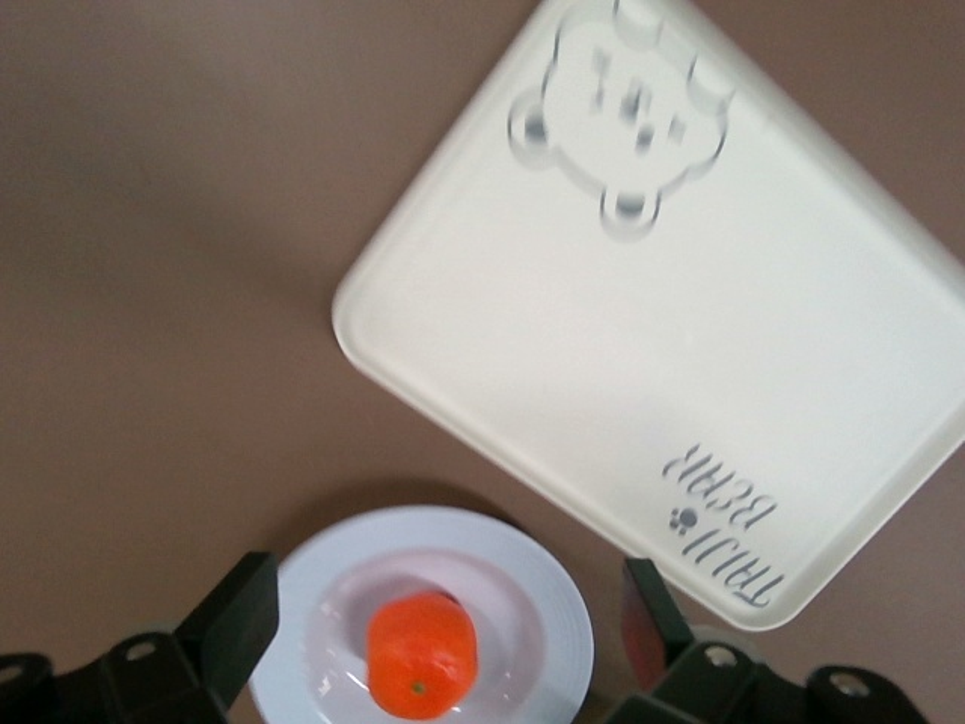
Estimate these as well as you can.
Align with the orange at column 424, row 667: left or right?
left
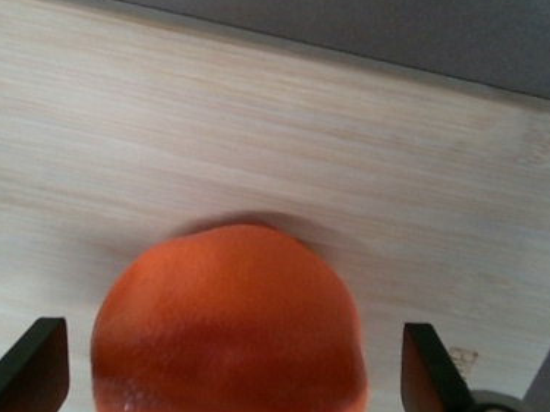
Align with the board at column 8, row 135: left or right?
left
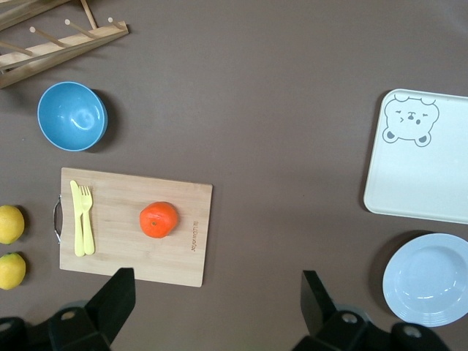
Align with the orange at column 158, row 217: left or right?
left
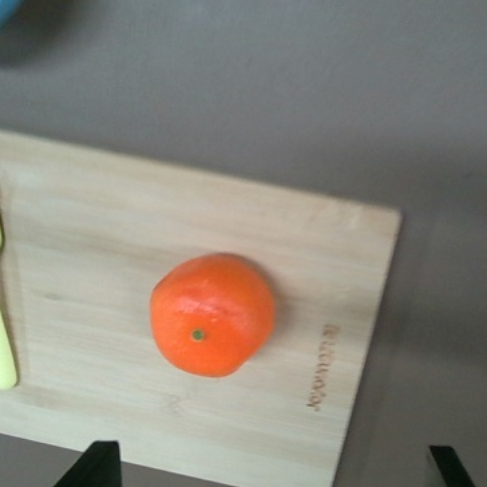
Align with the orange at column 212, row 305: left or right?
left
